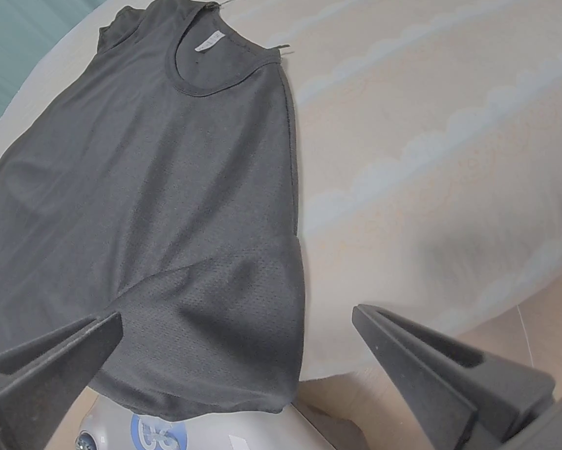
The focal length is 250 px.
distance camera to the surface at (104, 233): 6.2 in
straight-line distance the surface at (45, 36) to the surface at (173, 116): 77.2 in
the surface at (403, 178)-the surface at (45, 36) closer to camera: The surface at (403, 178)
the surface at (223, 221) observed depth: 5.3 in
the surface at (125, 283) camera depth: 5.4 in
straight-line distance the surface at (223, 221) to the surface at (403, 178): 3.6 in
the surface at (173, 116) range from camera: 7.0 in
